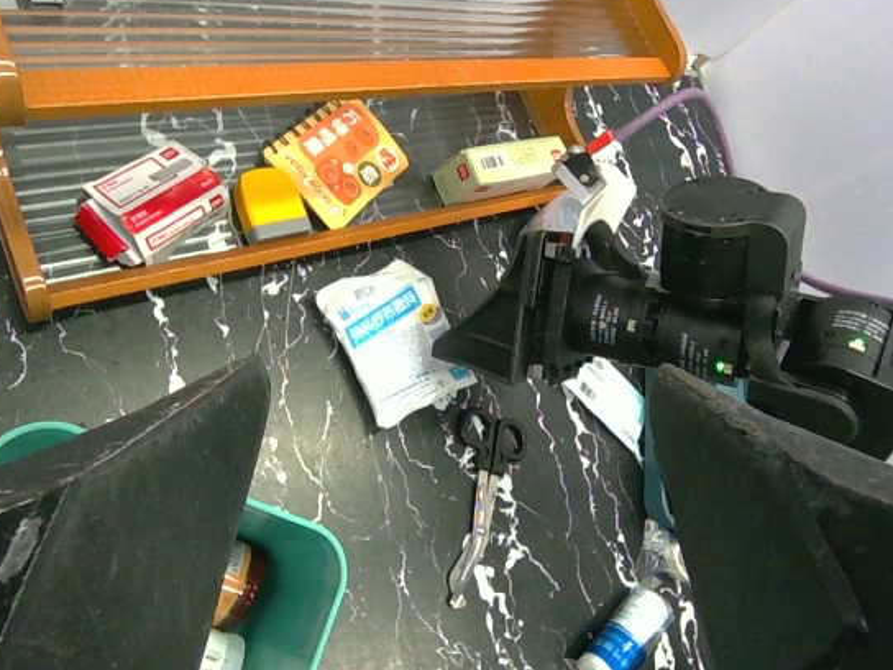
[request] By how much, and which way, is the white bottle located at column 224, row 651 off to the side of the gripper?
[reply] Left 12.0 cm
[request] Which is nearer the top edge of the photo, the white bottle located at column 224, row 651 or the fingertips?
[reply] The fingertips
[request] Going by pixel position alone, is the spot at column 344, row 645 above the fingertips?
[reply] No
